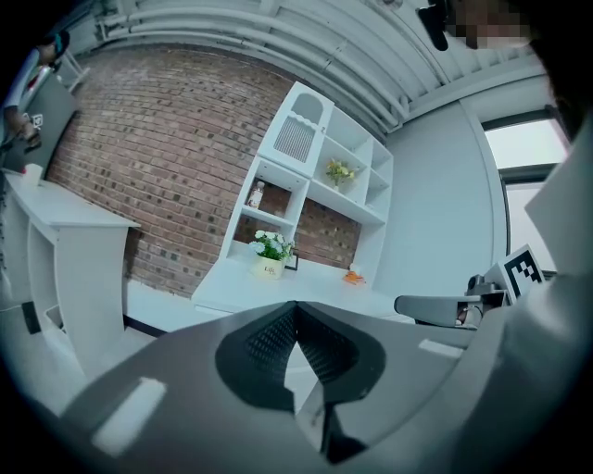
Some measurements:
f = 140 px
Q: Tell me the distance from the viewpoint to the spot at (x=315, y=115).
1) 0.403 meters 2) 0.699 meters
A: 2
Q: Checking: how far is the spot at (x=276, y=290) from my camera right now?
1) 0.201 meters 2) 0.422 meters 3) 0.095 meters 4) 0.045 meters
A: 2
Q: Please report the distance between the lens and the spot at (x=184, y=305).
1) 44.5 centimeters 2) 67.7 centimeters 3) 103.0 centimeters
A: 2
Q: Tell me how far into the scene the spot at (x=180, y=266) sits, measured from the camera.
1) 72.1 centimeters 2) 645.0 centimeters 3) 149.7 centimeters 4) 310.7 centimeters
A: 1
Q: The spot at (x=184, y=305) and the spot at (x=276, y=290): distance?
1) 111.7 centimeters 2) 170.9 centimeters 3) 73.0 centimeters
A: 3
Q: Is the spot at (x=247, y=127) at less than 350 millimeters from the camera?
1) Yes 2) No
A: 2
